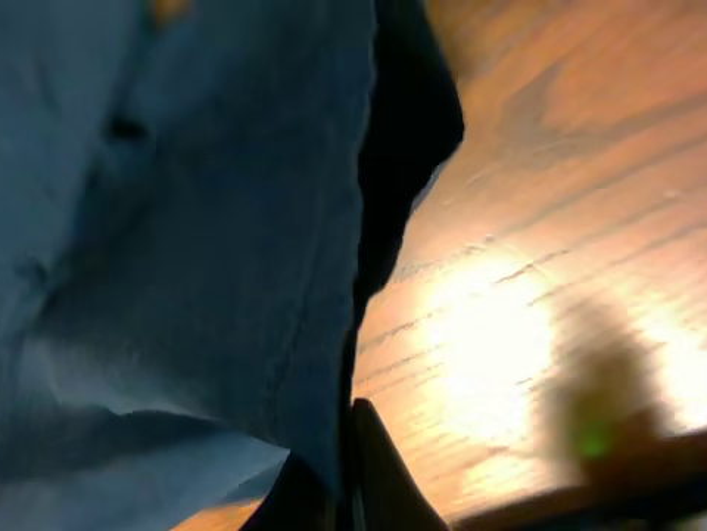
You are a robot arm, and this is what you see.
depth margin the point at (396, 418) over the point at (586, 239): 7 centimetres
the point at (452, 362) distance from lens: 27 centimetres
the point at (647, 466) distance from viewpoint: 25 centimetres
